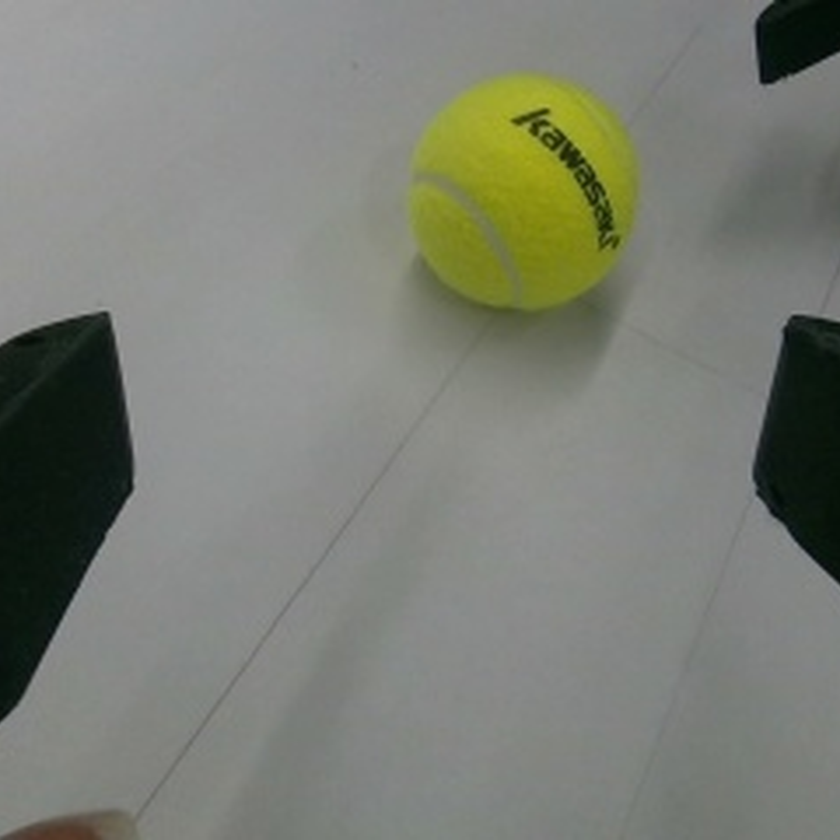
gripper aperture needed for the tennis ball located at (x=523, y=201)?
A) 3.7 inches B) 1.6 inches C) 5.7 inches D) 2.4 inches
D
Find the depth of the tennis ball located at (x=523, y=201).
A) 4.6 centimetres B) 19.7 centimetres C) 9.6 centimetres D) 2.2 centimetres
B
